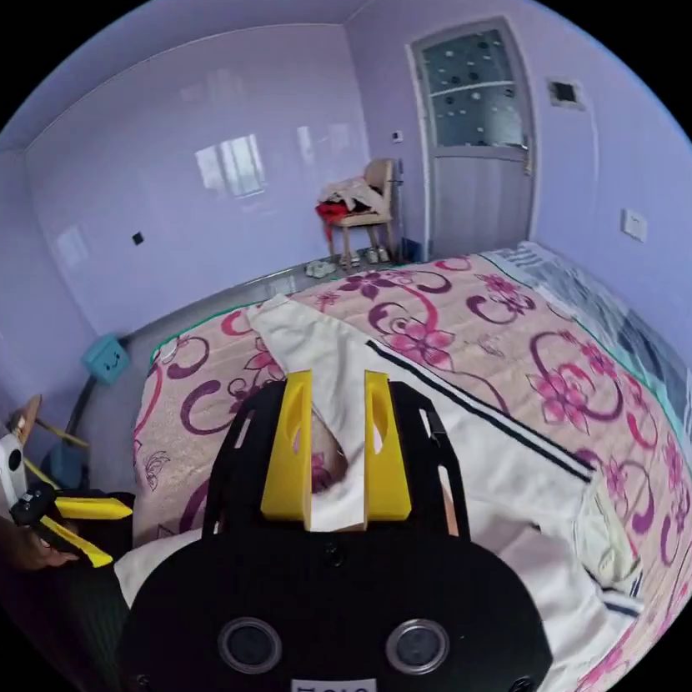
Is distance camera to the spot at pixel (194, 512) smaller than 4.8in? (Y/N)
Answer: N
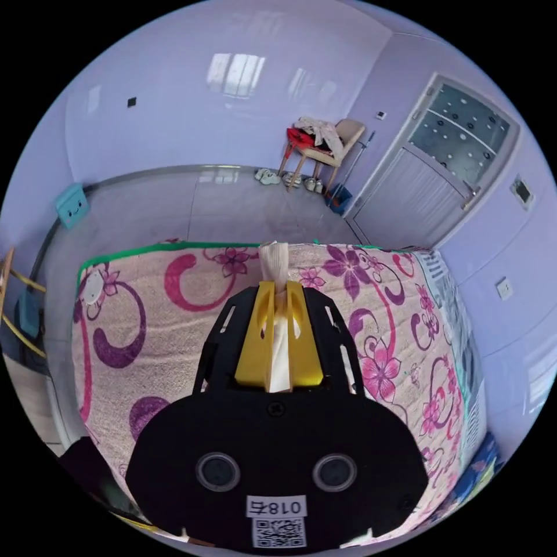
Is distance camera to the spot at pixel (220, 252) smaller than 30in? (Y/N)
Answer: Y
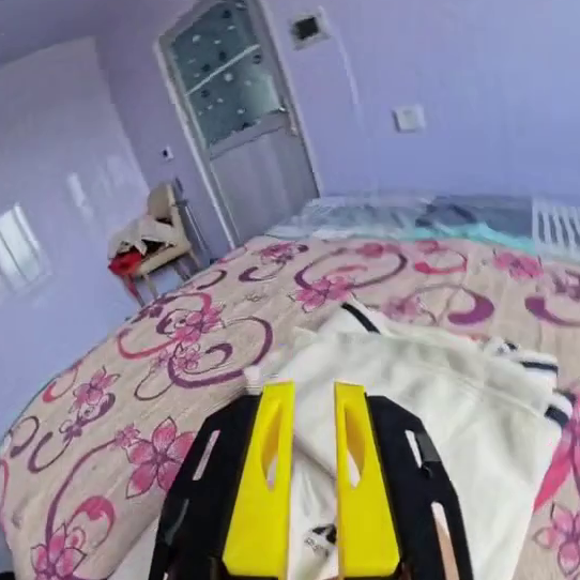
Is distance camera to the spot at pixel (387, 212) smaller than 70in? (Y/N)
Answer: Y
